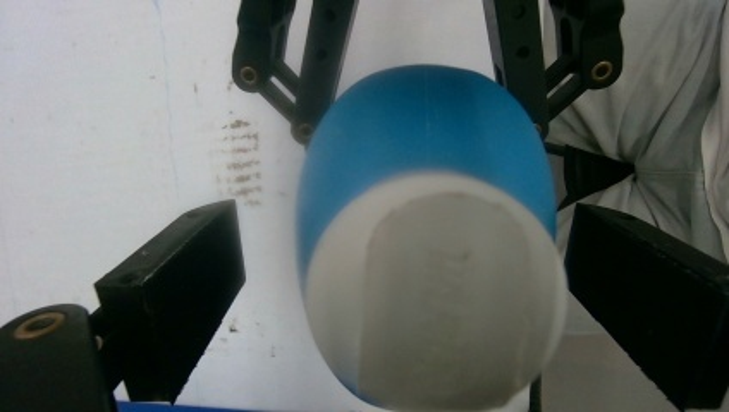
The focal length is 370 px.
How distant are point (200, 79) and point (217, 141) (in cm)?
5.2

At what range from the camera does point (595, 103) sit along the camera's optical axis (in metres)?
0.40

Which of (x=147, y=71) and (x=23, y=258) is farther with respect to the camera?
(x=23, y=258)

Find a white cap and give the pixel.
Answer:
[434,292]

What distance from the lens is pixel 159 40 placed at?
0.30 metres

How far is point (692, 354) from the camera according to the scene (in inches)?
3.06

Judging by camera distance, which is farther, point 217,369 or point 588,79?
point 217,369

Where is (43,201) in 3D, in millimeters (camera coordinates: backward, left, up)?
(-337, 293, 4)

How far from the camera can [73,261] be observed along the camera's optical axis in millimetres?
342

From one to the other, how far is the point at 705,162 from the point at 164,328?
465 mm

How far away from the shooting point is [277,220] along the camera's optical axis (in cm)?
31.3

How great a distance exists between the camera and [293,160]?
0.999 ft

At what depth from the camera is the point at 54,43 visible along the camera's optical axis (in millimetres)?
316

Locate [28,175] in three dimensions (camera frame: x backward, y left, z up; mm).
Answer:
(-336, 305, 28)

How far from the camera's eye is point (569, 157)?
496 millimetres

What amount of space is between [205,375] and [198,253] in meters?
0.30

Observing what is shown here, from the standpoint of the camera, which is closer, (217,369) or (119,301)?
(119,301)
